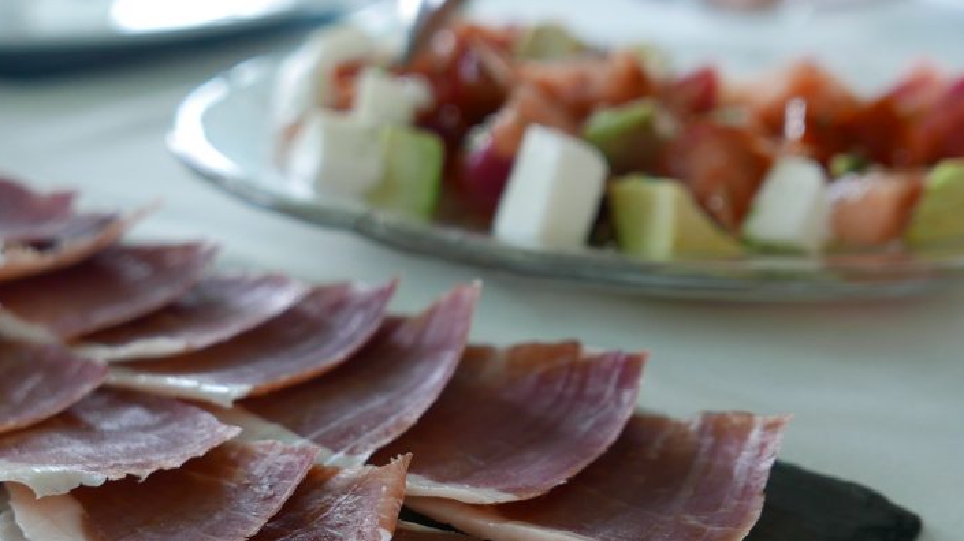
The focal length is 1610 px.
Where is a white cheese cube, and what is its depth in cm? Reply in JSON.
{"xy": [551, 191], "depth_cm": 33.1}
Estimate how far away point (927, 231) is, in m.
0.34
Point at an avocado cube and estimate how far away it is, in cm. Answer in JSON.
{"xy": [665, 223], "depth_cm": 33.1}
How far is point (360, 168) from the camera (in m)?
0.36
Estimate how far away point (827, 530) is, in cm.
25.7
